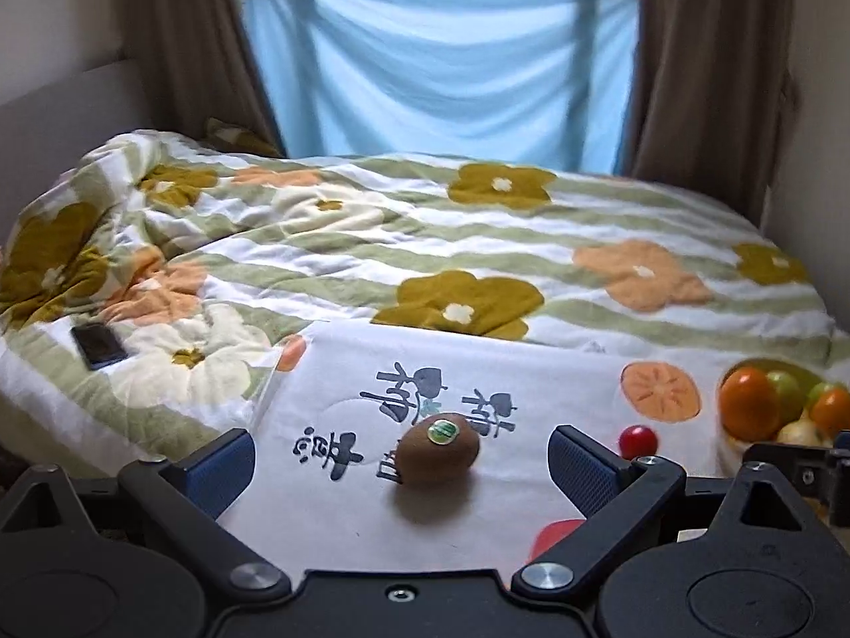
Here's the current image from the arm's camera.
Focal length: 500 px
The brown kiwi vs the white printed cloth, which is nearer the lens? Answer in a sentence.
The brown kiwi is closer to the camera.

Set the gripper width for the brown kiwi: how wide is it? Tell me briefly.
Somewhere near 63 millimetres.

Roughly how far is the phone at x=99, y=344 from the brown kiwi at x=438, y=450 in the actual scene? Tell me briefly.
Close to 711 millimetres.

